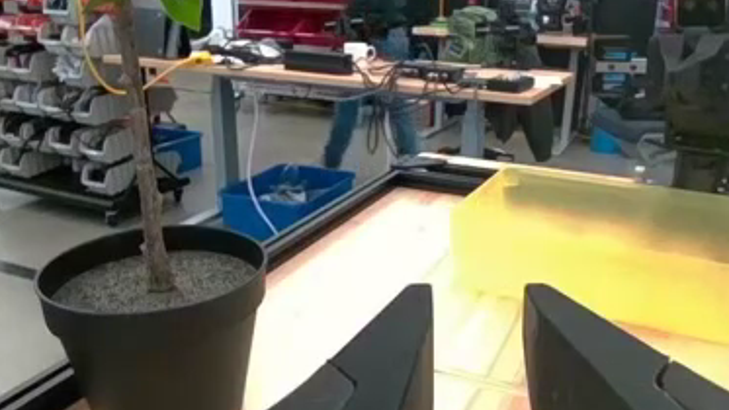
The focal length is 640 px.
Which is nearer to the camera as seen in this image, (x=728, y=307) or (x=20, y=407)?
(x=20, y=407)

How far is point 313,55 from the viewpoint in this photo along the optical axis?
8.747 feet

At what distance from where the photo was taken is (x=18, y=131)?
3659mm

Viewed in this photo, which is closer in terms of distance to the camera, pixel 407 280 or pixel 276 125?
pixel 407 280

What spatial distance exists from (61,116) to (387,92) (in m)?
1.931

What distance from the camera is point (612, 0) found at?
4.681 metres

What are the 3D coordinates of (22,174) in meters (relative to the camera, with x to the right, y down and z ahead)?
(-1.878, -0.167, 3.668)

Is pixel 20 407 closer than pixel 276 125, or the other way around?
pixel 20 407

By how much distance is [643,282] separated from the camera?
1.528 ft

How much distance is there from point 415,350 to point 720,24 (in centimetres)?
56.8

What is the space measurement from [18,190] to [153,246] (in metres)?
3.650

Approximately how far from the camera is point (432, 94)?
223.7 cm

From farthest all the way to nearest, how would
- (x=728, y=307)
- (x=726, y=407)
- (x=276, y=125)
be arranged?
1. (x=276, y=125)
2. (x=728, y=307)
3. (x=726, y=407)

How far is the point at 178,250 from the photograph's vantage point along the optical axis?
427 mm

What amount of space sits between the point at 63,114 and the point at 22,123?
45.4 cm

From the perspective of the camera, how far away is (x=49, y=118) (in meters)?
3.535

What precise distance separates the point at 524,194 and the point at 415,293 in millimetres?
604

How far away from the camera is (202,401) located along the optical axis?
35.9 cm

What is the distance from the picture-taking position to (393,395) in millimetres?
67

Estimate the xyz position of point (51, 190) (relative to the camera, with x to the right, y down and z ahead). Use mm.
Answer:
(-1639, -77, 3493)

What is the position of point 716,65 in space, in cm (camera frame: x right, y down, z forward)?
(29.3, -11.7, 50.0)

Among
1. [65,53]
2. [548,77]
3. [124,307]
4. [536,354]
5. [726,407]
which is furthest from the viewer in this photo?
[65,53]

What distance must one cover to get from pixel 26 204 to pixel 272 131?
1688 millimetres
